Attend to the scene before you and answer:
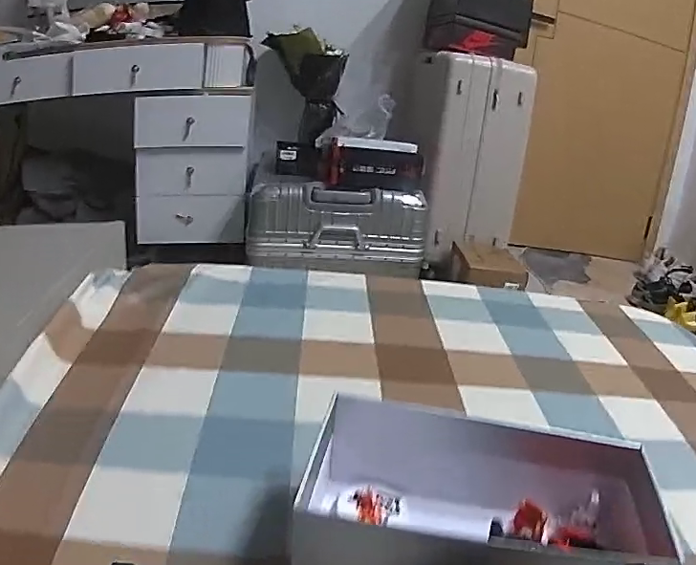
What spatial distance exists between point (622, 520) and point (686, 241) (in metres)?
2.442

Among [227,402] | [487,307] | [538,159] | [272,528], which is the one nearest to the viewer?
[272,528]

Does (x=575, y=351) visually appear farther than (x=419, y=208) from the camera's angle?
No

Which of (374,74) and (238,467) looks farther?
(374,74)

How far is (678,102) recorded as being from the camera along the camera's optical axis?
2214mm

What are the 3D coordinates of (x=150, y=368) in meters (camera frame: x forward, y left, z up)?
(0.454, 0.160, -0.064)

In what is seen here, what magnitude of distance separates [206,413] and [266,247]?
1.180 m

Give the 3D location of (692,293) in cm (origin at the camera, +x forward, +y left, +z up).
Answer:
(192.6, -126.8, 1.4)

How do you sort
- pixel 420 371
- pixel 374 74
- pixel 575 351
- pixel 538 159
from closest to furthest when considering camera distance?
pixel 420 371 → pixel 575 351 → pixel 374 74 → pixel 538 159

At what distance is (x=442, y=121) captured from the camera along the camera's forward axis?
5.524ft

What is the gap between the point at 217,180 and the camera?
1730 mm

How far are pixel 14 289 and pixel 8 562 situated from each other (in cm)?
28.6

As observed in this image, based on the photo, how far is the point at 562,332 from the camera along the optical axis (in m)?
0.591

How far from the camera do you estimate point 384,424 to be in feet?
1.060

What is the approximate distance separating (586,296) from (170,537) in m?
1.920

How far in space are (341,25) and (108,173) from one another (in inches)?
38.00

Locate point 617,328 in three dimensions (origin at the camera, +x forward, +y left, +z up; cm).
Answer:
(62.4, -30.6, -4.2)

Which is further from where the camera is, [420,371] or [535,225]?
[535,225]

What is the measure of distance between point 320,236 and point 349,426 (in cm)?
125.6

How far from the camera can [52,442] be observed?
354 mm

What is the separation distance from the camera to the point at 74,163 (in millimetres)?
1869

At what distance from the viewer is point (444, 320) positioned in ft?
1.920

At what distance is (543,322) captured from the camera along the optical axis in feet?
2.001
